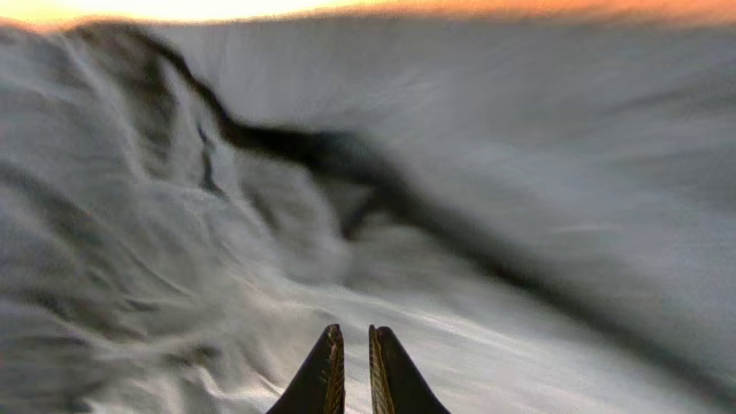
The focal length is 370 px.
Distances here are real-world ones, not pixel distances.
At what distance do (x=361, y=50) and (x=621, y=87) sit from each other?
0.083m

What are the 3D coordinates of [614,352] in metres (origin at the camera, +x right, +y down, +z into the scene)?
(0.094, 0.055, 0.139)

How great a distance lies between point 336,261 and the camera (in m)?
0.183

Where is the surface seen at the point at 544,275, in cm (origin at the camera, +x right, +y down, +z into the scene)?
(6.7, 2.6, 13.9)

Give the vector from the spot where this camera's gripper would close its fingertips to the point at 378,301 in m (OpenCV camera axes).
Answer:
(0.007, 0.011, 0.085)

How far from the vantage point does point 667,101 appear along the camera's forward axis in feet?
0.343

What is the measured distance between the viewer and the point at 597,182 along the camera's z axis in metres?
0.120

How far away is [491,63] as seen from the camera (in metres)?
0.119

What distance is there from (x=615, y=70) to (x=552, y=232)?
0.055 m

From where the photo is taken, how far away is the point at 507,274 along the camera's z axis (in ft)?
0.477

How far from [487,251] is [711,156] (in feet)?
0.238

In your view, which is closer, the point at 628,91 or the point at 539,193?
the point at 628,91

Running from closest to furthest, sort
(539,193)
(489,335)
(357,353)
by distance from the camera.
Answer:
(539,193) → (489,335) → (357,353)

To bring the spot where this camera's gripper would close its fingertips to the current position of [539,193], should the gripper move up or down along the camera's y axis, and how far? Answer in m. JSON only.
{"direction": "up", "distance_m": 0.039}

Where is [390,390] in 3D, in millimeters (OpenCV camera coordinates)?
(4, 30, 61)

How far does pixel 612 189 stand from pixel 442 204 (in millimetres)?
56

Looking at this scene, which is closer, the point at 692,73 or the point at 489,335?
the point at 692,73

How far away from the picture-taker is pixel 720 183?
10.7cm

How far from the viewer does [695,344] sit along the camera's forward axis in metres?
0.126

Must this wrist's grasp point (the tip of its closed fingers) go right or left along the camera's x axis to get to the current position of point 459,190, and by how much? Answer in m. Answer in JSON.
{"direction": "right", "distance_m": 0.036}

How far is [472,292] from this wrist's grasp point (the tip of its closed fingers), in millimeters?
76

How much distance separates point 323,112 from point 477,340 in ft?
0.387

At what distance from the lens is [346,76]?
14.0 centimetres

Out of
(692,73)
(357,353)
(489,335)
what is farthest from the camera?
(357,353)

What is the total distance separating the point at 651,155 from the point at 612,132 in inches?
0.51

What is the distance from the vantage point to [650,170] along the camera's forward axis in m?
0.112

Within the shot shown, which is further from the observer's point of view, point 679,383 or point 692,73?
point 679,383
